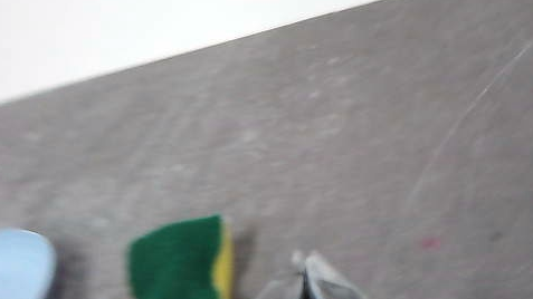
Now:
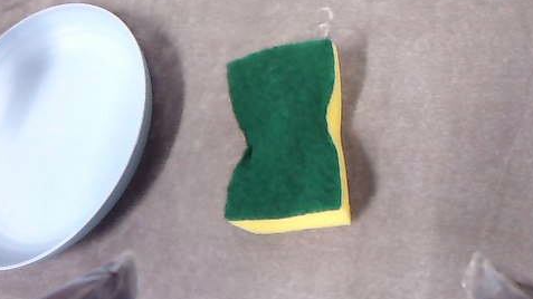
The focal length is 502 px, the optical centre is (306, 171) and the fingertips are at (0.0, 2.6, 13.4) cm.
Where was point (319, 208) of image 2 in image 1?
out of view
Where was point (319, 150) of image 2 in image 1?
[203, 293]
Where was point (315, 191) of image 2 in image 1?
out of view
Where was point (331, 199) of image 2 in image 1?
out of view
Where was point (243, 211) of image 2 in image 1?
out of view
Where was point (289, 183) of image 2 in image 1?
out of view
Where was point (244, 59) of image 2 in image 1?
[146, 238]
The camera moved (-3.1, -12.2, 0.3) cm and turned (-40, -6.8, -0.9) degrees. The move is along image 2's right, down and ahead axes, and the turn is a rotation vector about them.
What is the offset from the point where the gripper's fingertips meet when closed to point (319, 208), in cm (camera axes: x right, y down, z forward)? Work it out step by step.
Match in image 1: out of view, so can't triangulate
Depth by eye ≈ 25.1 cm
Right of the camera = (x − centre x) × depth ÷ focal length = (319 − 306) × 25.1 ÷ 502 = 0.7 cm
Down from the camera = (y − centre y) × depth ÷ focal length = (208 − 171) × 25.1 ÷ 502 = 1.9 cm
From the fingertips = (right, down, depth) − fingertips = (0.7, 1.9, 25.1) − (0.0, 2.6, 13.4) = (0.7, -0.7, 11.7) cm
Between the fingers? no
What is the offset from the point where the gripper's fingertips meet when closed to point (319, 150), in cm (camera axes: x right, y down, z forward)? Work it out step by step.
Match in image 1: (203, 293)
Lens distortion: small
Without the rotation = (203, 293) rotated by (40, 6.8, 0.9) degrees = (261, -78)
Shift in y = -78 − 150 = -228 px
Pixels from centre = -78 − 171 = -249 px
Depth = (focal length × move down − pixels from centre × move ahead) ÷ shift = (502 × (-12.2) − (-249) × 0.3) ÷ (-228) = (-6124.4 − (-74.7)) ÷ (-228) = -6049.7 ÷ (-228) = 26.5 cm
Right of the camera = (x − centre x) × depth ÷ focal length = (319 − 306) × 26.5 ÷ 502 = 0.7 cm
Down from the camera = (y − centre y) × depth ÷ focal length = (150 − 171) × 26.5 ÷ 502 = -1.1 cm
From the fingertips = (right, down, depth) − fingertips = (0.7, -1.1, 26.5) − (0.0, 2.6, 13.4) = (0.7, -3.7, 13.1) cm
Between the fingers? no
